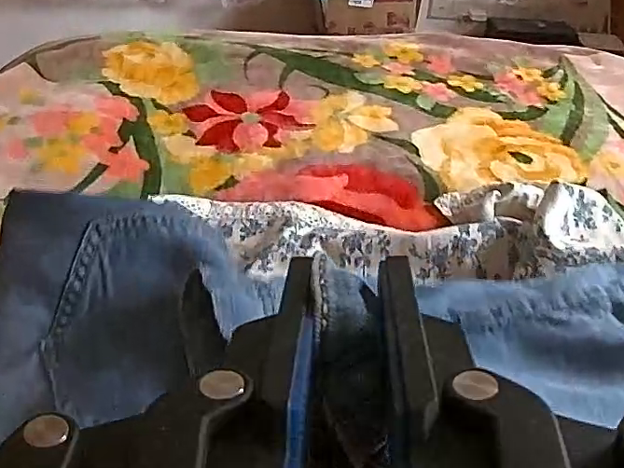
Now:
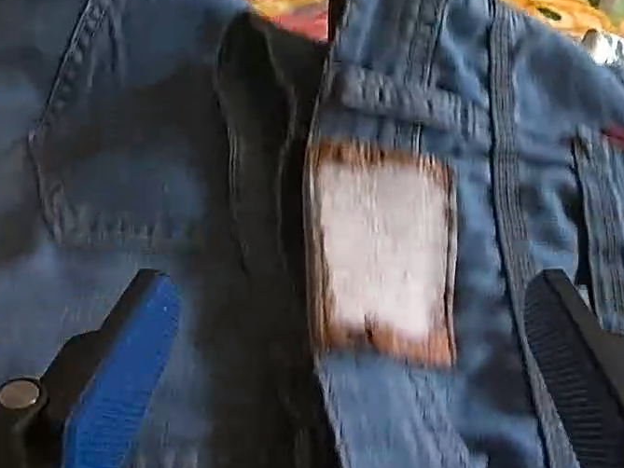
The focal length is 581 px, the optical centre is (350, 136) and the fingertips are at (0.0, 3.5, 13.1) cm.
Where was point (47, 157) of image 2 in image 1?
[55, 361]
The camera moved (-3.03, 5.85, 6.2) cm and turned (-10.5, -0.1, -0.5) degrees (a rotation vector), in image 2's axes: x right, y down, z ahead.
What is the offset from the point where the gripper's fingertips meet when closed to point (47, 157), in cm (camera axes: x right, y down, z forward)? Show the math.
Match in image 1: (55, 361)
Lens distortion: too large to triangulate
Depth ~ 19.2 cm
Right of the camera ~ -11.1 cm
Down from the camera ~ 0.7 cm
Offset = (right, down, depth) - fingertips = (-11.1, 0.7, 19.2) - (0.0, 3.5, 13.1) = (-11.1, -2.8, 6.1) cm
Would the fingertips close on that exact spot? no
